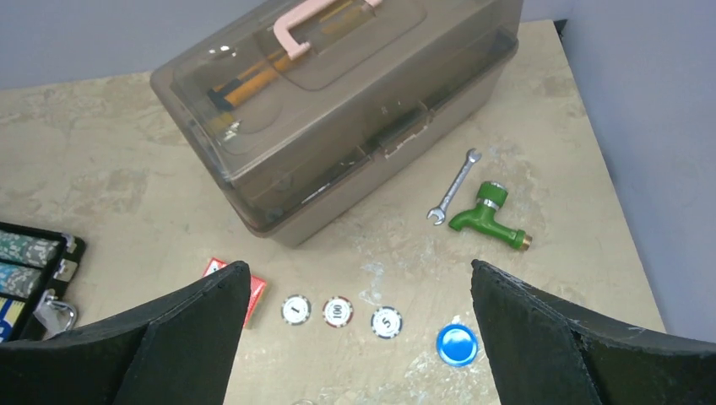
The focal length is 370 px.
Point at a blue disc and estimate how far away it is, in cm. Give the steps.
Pixel: (457, 345)
Edges: (457, 323), (457, 367)
Size in the image = 367 - 323 = 44 px
Real size ≈ 5.1 cm
Depth = focal length × real size / size in the image = 370 × 5.1 / 44 = 42.9 cm
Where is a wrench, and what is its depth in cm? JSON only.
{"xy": [453, 186], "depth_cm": 53.3}
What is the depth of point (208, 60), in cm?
39.4
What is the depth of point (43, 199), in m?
0.604
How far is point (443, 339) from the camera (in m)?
0.456
